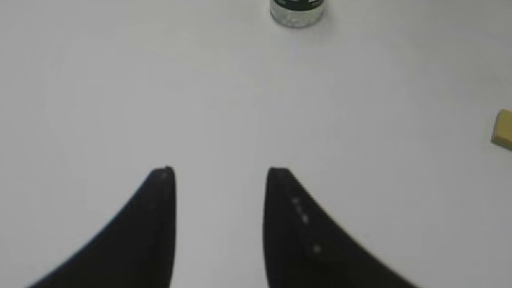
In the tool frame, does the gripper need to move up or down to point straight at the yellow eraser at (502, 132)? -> down
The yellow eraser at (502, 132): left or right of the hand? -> right
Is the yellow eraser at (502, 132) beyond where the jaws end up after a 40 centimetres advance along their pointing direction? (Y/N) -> N
